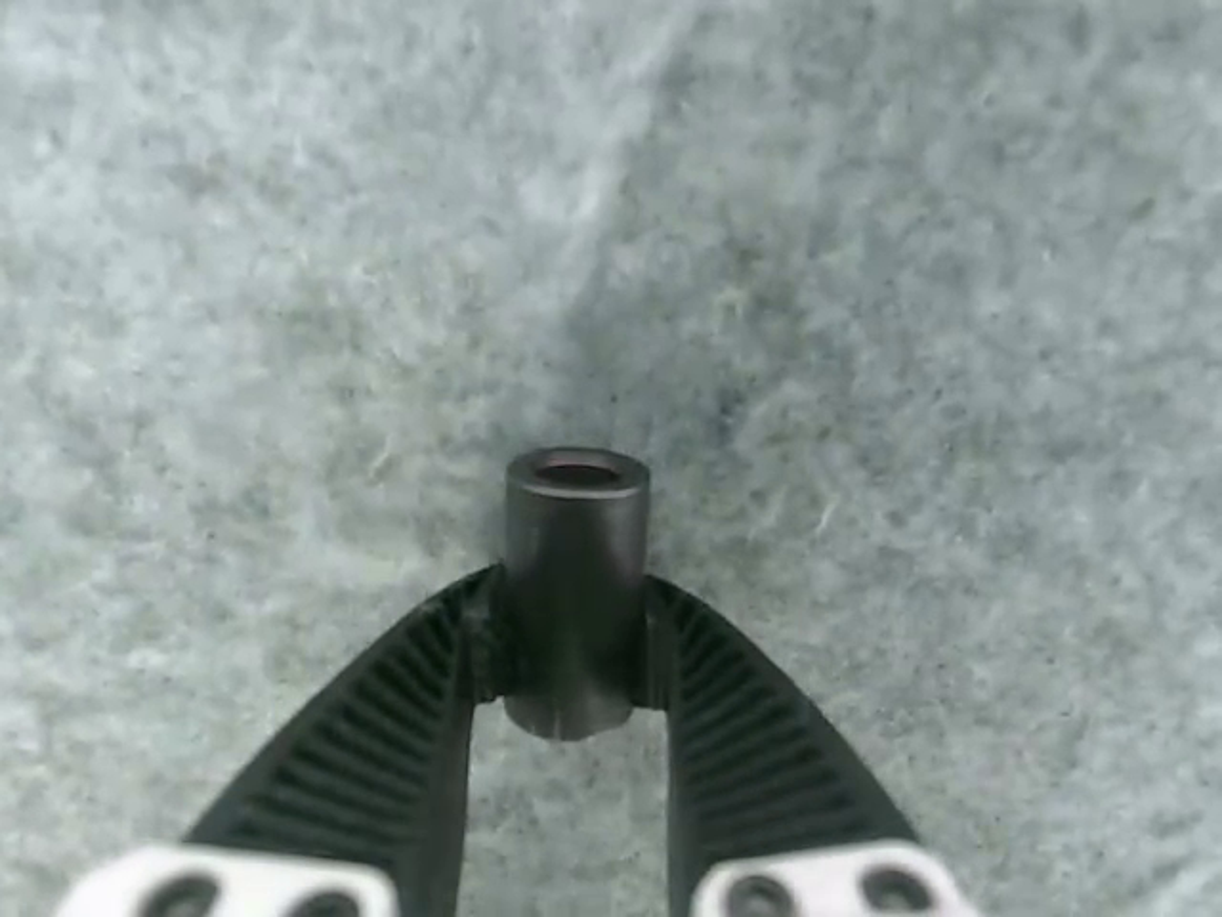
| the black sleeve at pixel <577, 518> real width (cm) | 1.8 |
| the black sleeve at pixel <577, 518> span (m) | 0.039 |
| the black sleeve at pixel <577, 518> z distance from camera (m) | 0.105 |
